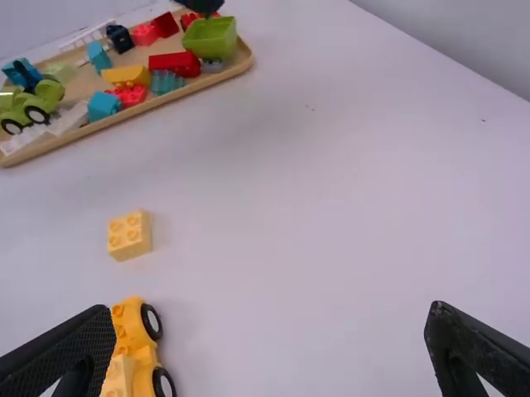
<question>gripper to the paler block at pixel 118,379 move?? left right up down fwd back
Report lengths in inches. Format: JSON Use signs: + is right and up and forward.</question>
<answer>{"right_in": -3.5, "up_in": -4.1, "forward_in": 2.1}</answer>
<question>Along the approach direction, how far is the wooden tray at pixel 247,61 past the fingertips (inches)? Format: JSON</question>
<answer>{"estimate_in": 16.0}</answer>
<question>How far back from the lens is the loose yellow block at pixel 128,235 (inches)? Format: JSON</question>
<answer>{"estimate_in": 11.0}</answer>
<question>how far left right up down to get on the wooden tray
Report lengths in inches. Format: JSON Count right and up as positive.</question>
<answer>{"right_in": -1.1, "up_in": 2.1}</answer>
